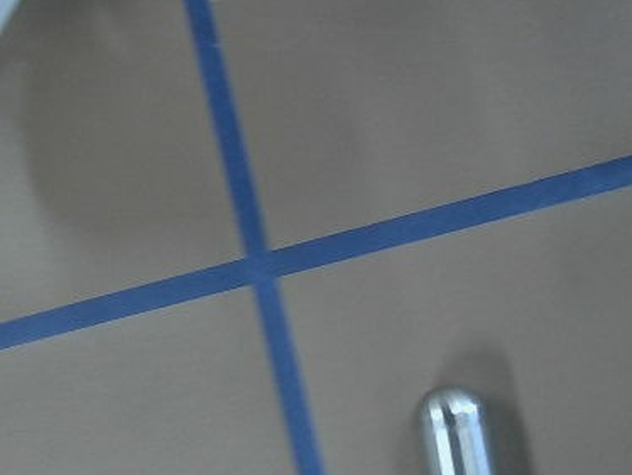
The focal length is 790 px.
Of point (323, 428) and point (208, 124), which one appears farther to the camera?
point (208, 124)

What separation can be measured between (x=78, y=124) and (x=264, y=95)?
0.074m

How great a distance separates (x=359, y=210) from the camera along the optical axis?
10.93 inches

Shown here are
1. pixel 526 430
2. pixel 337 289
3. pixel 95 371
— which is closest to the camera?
pixel 526 430

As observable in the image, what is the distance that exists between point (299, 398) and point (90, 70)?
0.147 meters

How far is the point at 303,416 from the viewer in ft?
0.905

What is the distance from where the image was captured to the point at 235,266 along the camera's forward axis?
11.31 inches

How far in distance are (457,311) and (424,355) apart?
0.019 metres

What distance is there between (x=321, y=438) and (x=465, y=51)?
14.4cm

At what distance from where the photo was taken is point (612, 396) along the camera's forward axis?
9.85 inches

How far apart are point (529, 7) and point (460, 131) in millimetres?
48

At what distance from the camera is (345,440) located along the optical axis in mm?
271

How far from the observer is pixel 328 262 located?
0.279m

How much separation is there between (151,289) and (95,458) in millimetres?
66

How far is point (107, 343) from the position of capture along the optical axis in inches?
11.70

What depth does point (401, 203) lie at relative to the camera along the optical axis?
10.79 inches

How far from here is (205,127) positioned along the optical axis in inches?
11.62

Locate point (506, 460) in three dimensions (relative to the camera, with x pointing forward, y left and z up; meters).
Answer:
(0.256, -0.063, -0.075)

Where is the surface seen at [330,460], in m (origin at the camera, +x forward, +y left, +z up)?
(0.272, -0.005, -0.078)

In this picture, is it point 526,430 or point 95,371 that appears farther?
point 95,371

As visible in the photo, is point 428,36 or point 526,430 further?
point 428,36

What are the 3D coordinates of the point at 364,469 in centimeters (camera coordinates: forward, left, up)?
(26.9, -1.7, -8.0)

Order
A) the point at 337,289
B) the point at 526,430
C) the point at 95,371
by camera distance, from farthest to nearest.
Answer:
the point at 95,371 → the point at 337,289 → the point at 526,430
